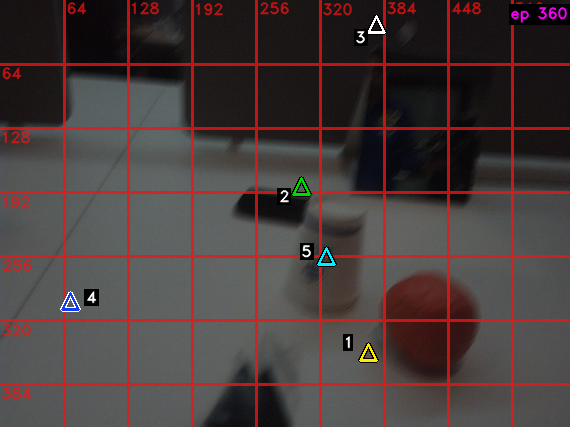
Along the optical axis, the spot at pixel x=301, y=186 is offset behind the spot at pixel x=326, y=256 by 31.0 cm.
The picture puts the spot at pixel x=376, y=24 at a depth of 75.1 cm.
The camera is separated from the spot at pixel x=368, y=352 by 34.3 cm.
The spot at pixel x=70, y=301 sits 35.9 cm from the camera.
